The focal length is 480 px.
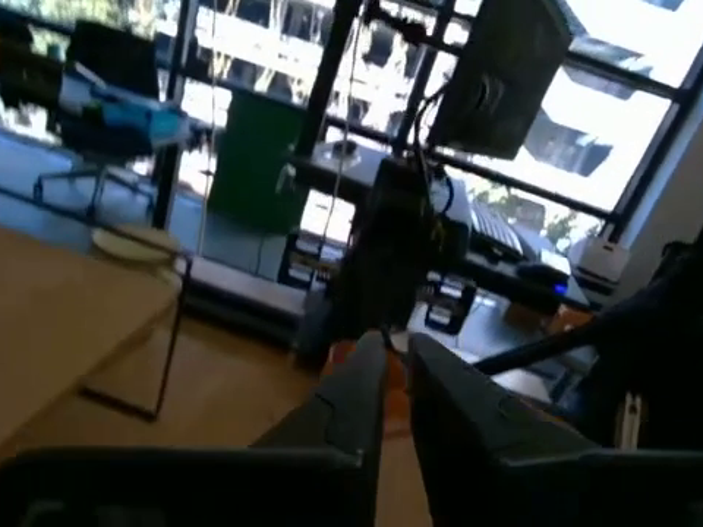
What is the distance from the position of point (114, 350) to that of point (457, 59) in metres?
0.899

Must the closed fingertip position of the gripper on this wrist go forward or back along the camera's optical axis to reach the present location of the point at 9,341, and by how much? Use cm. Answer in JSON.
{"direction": "forward", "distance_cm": 18.4}

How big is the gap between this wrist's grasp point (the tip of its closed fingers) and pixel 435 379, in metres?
0.030

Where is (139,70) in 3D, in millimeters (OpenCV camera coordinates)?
(-1361, -1238, 3032)

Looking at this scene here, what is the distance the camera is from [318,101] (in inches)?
44.10

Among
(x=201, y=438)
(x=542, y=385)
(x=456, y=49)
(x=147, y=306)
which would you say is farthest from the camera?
(x=456, y=49)

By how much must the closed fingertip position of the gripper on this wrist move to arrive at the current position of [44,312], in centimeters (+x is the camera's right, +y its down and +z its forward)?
(-22.5, 1.4, 21.9)

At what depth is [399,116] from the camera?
3.005 metres

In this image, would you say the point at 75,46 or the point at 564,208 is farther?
the point at 564,208

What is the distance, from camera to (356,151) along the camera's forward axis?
1.364m

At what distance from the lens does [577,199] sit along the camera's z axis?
335.9 cm

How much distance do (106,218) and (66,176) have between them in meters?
0.560

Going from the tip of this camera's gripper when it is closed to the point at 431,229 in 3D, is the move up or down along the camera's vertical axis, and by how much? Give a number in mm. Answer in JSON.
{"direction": "up", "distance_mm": 52}

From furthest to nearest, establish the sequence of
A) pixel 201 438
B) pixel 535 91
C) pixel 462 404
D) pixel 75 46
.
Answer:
pixel 75 46, pixel 535 91, pixel 201 438, pixel 462 404

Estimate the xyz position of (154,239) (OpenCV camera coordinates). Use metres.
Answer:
(-0.232, -0.028, 0.555)

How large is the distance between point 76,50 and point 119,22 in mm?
507

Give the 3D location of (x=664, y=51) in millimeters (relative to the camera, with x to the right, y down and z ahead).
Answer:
(1958, -1324, 2961)

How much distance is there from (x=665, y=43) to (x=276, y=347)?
3.423 metres

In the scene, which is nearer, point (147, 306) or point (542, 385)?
point (147, 306)

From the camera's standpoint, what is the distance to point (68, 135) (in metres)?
2.831

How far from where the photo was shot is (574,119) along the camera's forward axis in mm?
3213

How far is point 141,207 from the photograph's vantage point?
3091 mm

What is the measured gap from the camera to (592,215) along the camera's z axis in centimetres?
338.1

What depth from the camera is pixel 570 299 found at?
42.30 inches

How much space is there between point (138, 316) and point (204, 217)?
287.9 centimetres

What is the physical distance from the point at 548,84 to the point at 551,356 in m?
0.947

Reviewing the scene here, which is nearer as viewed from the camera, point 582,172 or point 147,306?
point 147,306
